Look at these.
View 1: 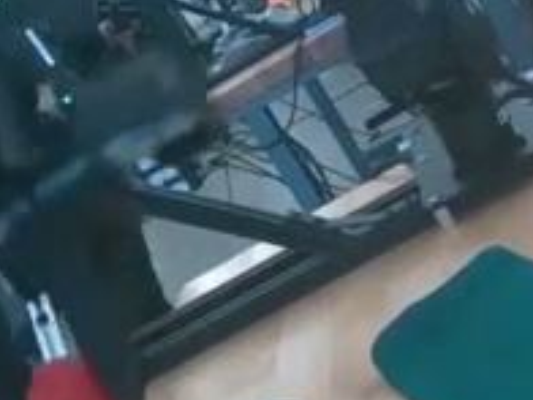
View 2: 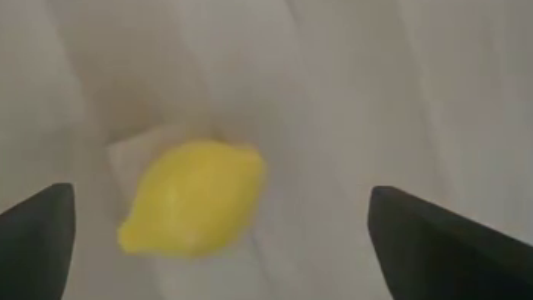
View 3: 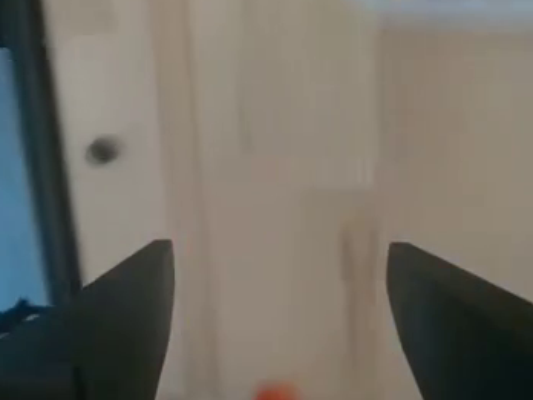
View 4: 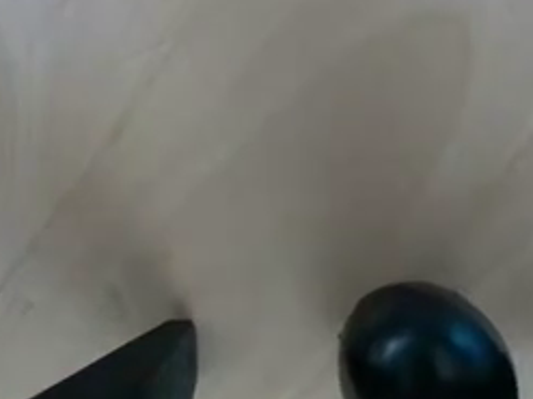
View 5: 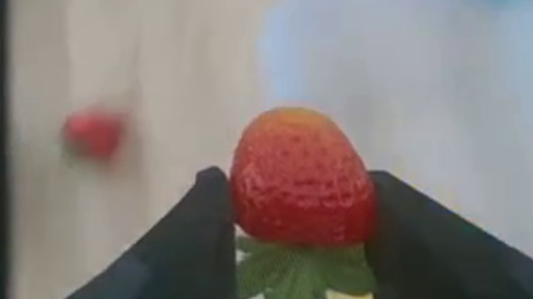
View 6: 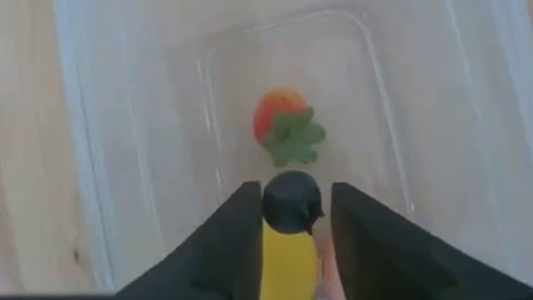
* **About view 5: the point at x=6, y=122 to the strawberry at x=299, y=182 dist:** 34.0 centimetres
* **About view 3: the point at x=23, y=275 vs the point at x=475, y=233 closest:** The point at x=475, y=233
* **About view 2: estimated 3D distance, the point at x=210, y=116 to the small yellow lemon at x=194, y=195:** 4.5 centimetres
